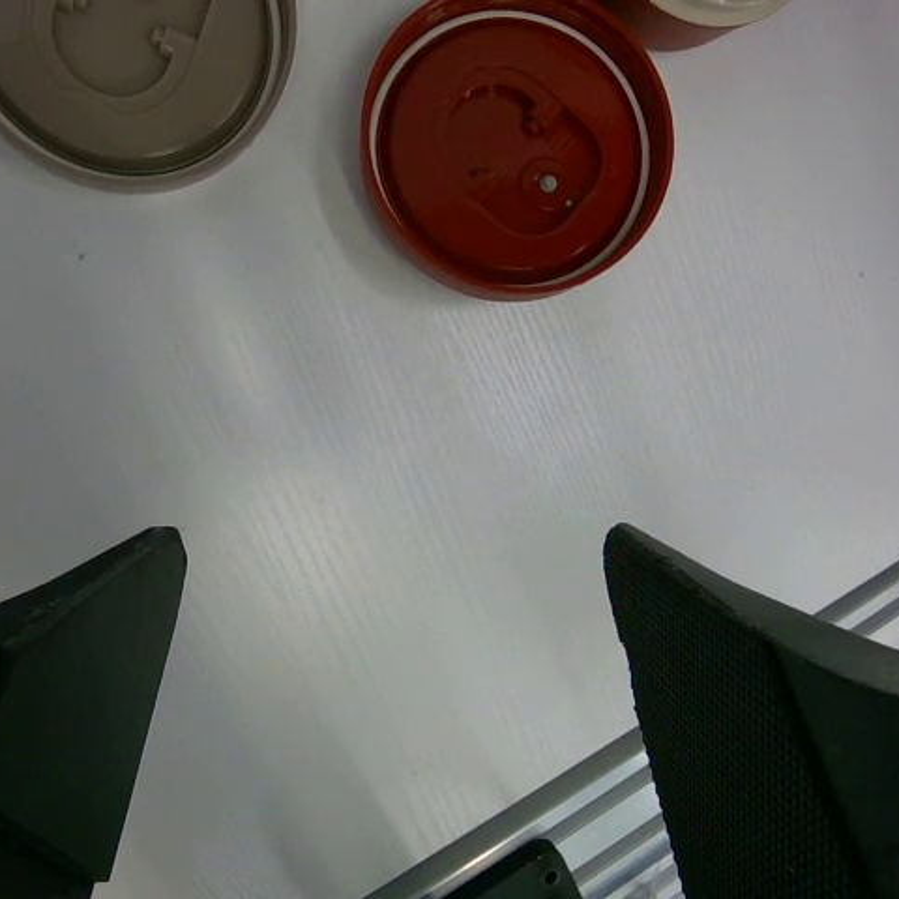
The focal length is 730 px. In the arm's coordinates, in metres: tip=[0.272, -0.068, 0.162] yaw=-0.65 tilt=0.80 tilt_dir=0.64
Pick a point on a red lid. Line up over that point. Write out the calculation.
Red lid: pixel (515, 139)
Going straight down, the gripper lands at: (291, 459)
Error right in the picture ≈ 0.085 m
Error up in the picture ≈ 0.123 m
Picture right, in the arm's axes = (cos(yaw), sin(yaw)) = (cos(-0.65), sin(-0.65)) = (0.796, -0.605)
Picture up, in the arm's axes = (-sin(yaw), cos(yaw)) = (0.605, 0.796)
Move = error right × picture right + error up × picture up = 0.085 × (0.796, -0.605) + 0.123 × (0.605, 0.796) = (0.142, 0.046) m
Target = tip + move = (0.272, -0.068) + (0.142, 0.046) = (0.414, -0.022) m
Distance to move = √(0.142² + 0.046²) = 0.149 m
Lined up before the move (within 0.02 m)? 0.149 ≥ 0.02, so no
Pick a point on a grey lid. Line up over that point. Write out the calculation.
Grey lid: pixel (124, 88)
Going straight down, the gripper lands at: (291, 459)
Error right in the picture ≈ -0.058 m
Error up in the picture ≈ 0.132 m
Picture right, in the arm's axes = (cos(yaw), sin(yaw)) = (cos(-0.65), sin(-0.65)) = (0.796, -0.605)
Picture up, in the arm's axes = (-sin(yaw), cos(yaw)) = (0.605, 0.796)
Move = error right × picture right + error up × picture up = -0.058 × (0.796, -0.605) + 0.132 × (0.605, 0.796) = (0.034, 0.140) m
Target = tip + move = (0.272, -0.068) + (0.034, 0.140) = (0.306, 0.072) m
Distance to move = √(0.034² + 0.140²) = 0.144 m
Lined up before the move (within 0.02 m)? 0.144 ≥ 0.02, so no
